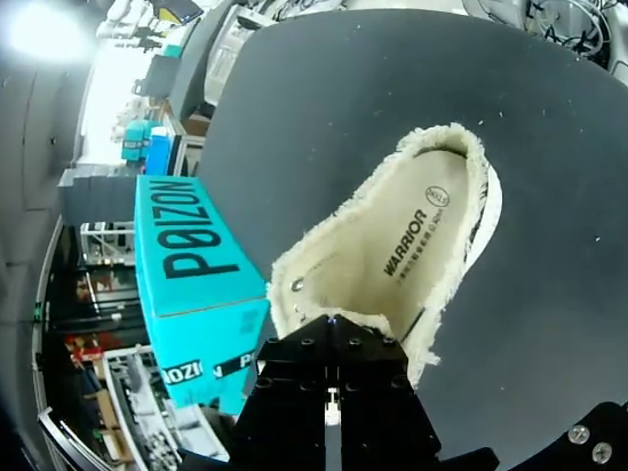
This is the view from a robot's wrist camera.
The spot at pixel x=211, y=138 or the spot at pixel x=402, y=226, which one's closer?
The spot at pixel x=402, y=226.

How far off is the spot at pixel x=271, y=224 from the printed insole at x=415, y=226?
20.3 cm.

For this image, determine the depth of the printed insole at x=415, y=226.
13.8 cm.

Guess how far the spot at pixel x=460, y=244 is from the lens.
9.9 cm.

